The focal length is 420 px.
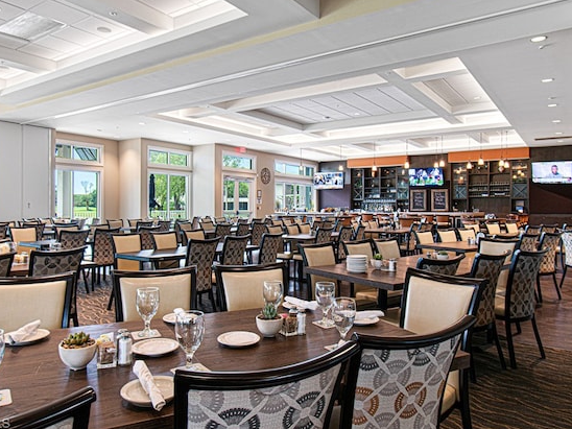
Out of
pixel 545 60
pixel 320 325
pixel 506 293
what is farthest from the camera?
pixel 545 60

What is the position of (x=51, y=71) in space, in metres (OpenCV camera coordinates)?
(-3.81, -2.32, 6.76)

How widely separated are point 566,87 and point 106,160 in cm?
1183

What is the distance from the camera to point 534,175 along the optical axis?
14.1 meters

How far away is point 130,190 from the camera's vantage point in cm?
1317

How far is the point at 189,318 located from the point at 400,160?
16.0 m

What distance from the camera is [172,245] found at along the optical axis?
223 inches

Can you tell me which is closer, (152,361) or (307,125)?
(152,361)

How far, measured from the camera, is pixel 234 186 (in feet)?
50.1

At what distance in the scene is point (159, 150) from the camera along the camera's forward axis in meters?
13.6

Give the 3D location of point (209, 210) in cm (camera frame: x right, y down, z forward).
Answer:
(-258, -14, 1417)

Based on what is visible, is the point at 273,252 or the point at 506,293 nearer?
the point at 506,293

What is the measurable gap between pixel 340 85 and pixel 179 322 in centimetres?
716

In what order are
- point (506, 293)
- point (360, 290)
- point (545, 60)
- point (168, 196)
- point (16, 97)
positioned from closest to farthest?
1. point (506, 293)
2. point (360, 290)
3. point (545, 60)
4. point (16, 97)
5. point (168, 196)

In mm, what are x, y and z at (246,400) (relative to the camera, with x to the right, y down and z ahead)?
(-87, 410, 933)

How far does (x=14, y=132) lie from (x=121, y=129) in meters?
2.55

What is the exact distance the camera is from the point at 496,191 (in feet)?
49.8

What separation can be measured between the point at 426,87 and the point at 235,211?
8837 mm

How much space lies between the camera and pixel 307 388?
3.36 feet

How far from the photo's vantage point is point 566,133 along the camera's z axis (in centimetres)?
1105

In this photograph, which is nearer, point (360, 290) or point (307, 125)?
point (360, 290)

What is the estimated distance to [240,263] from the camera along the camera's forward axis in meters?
5.42

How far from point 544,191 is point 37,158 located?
15.2 metres
